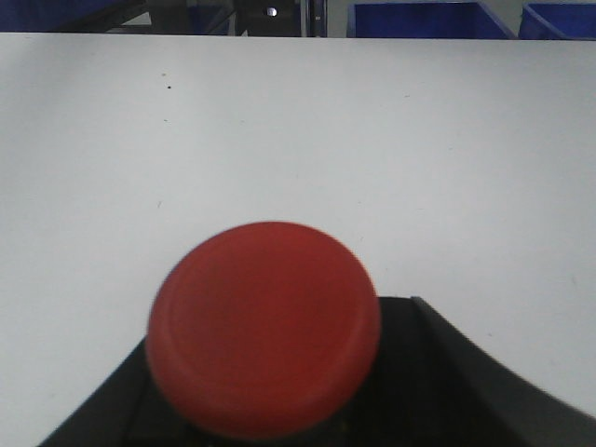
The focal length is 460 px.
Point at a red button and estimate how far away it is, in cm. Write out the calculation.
Pixel: (262, 342)
Endpoints: (164, 281), (363, 380)
Span in pixels = √((363 − 164)² + (380 − 281)²) = 222 px
Actual span ≈ 3.9 cm
Distance from the camera = focal length × actual span ÷ span in pixels = 460 × 3.9 ÷ 222 = 8.1 cm
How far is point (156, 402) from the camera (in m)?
0.077
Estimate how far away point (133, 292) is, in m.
0.162
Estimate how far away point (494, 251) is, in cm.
16.8
